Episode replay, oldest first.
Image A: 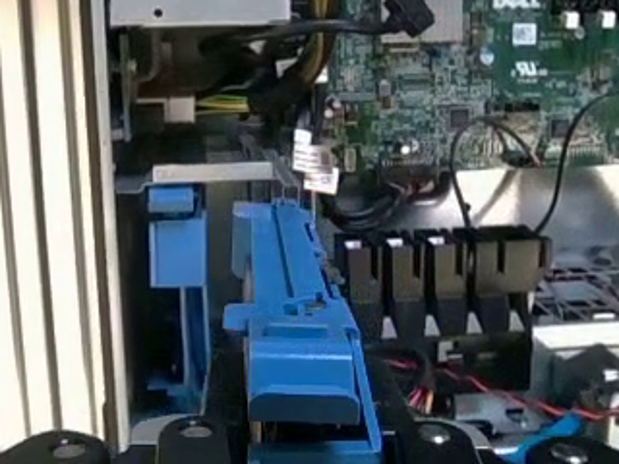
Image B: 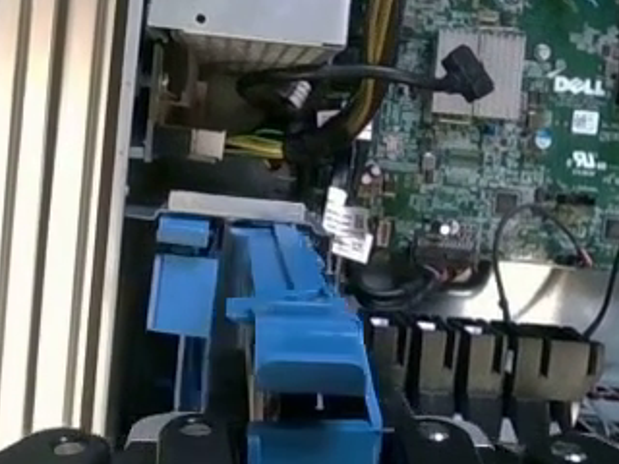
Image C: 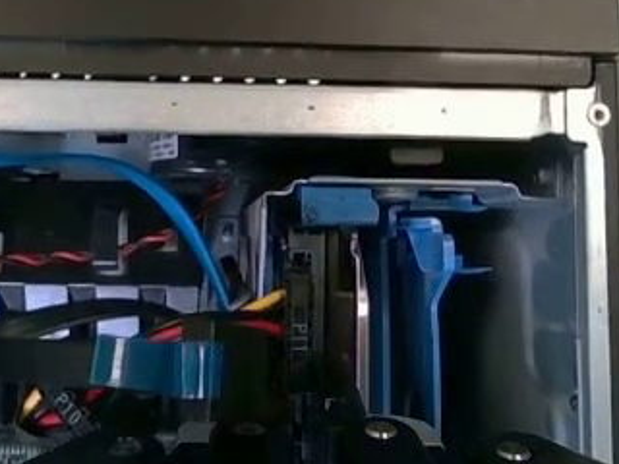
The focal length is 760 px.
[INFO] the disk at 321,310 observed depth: 0.179 meters.
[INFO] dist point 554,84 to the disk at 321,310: 0.071 meters.
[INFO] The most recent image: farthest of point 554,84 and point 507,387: Point 507,387.
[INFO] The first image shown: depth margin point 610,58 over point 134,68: 0.153 meters.
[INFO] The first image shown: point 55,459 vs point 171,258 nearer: Point 55,459.
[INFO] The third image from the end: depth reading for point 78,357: 0.454 meters.
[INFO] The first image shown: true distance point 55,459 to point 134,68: 0.210 meters.
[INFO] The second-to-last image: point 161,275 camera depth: 0.251 meters.
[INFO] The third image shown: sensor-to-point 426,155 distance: 0.169 meters.
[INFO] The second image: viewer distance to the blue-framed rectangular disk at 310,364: 0.119 meters.
